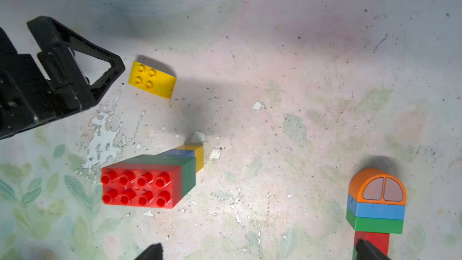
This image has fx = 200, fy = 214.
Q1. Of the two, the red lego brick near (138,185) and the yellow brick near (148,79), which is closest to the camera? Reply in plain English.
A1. That's the red lego brick.

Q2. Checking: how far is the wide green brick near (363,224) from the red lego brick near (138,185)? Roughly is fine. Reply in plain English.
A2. Estimated: 11 inches.

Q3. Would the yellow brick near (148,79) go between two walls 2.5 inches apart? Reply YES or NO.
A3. YES

